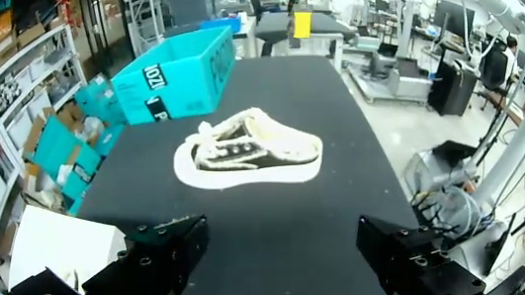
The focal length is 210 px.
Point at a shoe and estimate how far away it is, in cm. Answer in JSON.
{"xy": [250, 147], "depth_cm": 29.5}
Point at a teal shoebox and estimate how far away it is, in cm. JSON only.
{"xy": [178, 80], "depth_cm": 43.7}
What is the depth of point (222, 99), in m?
0.568
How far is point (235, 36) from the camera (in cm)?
133.9
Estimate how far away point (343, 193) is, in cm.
32.8
